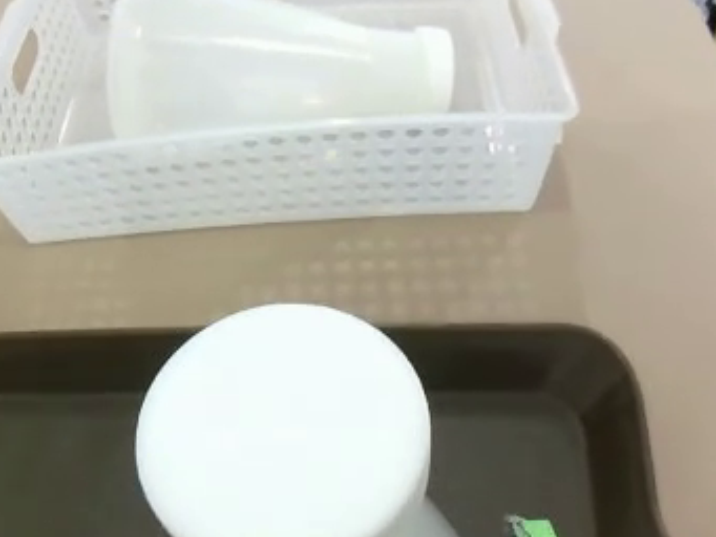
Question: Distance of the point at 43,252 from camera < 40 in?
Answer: yes

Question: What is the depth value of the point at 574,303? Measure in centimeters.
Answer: about 34.8 cm

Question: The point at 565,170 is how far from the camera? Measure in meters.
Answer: about 0.398 m

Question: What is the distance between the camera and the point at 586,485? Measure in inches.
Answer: about 11.4 in

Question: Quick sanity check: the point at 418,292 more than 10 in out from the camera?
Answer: yes

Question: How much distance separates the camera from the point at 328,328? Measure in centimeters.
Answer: about 13.5 cm

